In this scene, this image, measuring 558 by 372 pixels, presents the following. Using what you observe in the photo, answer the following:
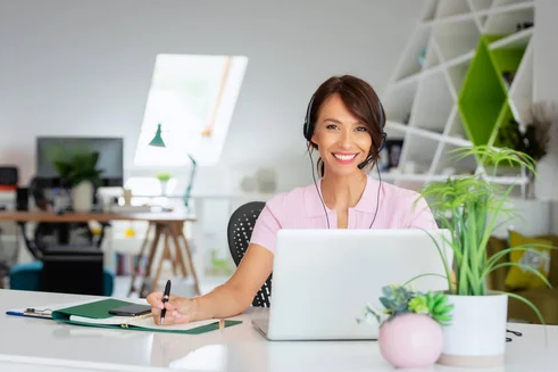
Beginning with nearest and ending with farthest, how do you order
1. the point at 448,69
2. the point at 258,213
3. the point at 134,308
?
the point at 134,308
the point at 258,213
the point at 448,69

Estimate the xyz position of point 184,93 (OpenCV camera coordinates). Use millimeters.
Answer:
(-1010, -985, 10320)

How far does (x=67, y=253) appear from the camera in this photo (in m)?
6.65

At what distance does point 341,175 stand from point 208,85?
7.96m

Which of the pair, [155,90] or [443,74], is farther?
[155,90]

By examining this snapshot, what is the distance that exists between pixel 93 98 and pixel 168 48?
1.08m

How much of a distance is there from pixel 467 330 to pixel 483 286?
0.27 feet

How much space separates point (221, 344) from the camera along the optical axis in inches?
72.0

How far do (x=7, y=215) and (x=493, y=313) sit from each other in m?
6.54

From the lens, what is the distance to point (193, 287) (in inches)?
338

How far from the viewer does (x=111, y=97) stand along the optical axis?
9.42m

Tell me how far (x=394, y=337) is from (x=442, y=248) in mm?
309

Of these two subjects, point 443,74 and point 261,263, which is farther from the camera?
point 443,74

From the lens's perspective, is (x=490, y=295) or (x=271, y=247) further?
(x=271, y=247)

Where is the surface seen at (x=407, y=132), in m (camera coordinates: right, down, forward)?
(1.18, -0.49, 8.91)

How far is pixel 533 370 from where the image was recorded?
1629 millimetres

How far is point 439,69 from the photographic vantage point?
28.0ft

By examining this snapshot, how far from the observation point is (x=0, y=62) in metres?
8.95

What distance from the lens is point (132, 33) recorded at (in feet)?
28.5

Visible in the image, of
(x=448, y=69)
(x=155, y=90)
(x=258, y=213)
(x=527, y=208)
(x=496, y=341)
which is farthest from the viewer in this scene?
(x=155, y=90)

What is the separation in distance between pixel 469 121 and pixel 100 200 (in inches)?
129

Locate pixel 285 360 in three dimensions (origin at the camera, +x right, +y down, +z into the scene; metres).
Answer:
(0.01, 0.30, 1.67)

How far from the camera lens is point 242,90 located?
9446mm
